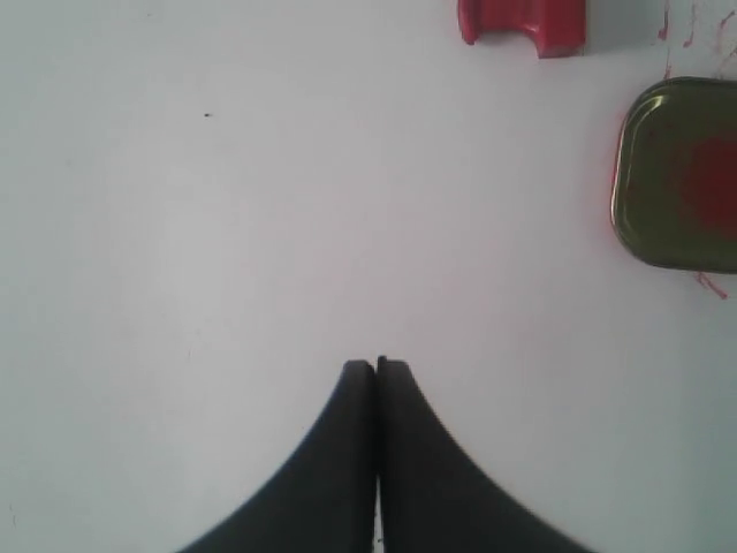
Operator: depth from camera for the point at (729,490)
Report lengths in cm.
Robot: 27.8 centimeters.
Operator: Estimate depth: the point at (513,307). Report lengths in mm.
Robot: 271 millimeters.
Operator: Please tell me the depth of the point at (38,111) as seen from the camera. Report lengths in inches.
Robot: 10.5 inches.
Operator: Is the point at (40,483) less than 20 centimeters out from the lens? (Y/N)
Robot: N.
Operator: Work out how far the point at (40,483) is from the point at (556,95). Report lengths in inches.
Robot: 12.2 inches.
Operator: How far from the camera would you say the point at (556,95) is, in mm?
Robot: 263 millimeters.
